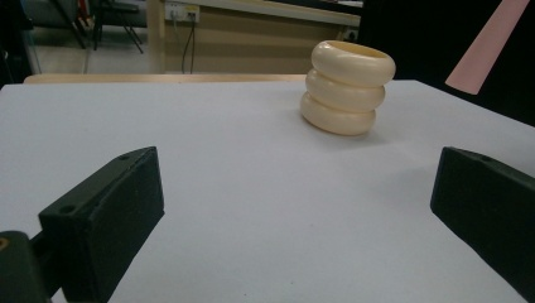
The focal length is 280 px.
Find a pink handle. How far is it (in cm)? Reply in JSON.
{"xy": [468, 75], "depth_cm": 26.7}
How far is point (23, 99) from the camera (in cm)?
30.0
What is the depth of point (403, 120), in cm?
43.8
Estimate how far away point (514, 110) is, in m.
0.707
